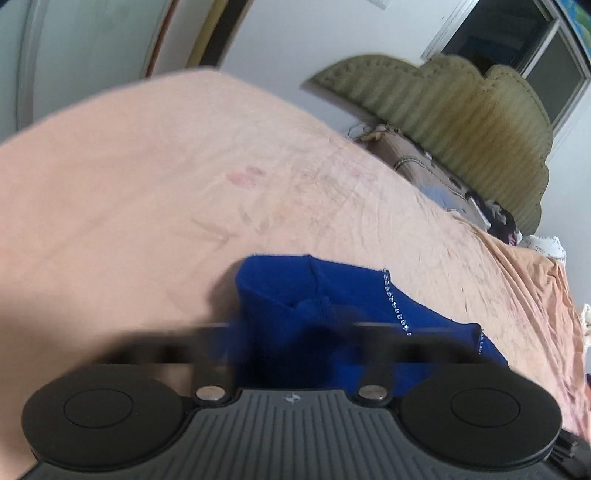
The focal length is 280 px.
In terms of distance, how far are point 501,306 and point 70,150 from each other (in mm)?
680

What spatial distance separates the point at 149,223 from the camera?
17.5 cm

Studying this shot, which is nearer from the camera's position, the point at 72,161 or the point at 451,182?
the point at 72,161

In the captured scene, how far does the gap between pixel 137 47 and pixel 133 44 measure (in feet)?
0.138

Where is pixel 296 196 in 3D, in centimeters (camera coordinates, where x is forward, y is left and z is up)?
(28.7, -0.4, 5.1)

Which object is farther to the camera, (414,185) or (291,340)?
(414,185)

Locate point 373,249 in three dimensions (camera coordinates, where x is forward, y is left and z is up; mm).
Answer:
(299, -90, -5)

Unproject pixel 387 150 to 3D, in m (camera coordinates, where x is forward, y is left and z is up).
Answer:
(1.019, -0.381, 0.379)

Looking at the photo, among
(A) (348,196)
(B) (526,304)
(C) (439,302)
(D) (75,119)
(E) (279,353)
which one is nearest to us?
(E) (279,353)

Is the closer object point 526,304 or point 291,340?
point 291,340

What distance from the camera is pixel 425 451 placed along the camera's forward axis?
0.039 m

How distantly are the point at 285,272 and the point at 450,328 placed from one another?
0.216 metres

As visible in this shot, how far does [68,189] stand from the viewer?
0.493 ft

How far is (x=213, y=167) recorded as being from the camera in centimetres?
25.1

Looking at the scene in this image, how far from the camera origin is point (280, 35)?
91.7cm

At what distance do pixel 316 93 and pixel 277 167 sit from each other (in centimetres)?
99.7

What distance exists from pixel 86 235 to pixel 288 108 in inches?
17.75

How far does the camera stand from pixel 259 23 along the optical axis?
87.5 centimetres

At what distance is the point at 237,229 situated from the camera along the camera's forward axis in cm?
21.5

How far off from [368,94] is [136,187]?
1173mm

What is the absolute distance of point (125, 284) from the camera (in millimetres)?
139

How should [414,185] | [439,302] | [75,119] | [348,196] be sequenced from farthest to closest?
[414,185] → [348,196] → [439,302] → [75,119]

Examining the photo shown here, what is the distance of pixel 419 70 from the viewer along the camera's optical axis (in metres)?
0.963
